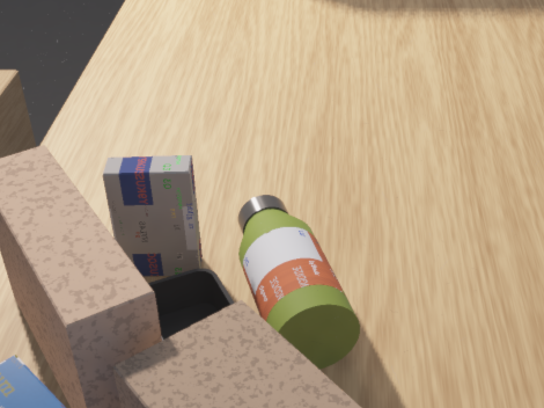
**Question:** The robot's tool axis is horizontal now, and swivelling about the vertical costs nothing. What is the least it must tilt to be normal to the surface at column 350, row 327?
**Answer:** 0 degrees

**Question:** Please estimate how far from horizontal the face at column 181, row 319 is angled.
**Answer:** 0 degrees

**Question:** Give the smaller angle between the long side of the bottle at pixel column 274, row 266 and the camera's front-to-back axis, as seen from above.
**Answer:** 14 degrees

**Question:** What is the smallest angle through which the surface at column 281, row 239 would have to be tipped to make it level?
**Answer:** 6 degrees

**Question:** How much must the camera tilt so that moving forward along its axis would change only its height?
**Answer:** 55 degrees

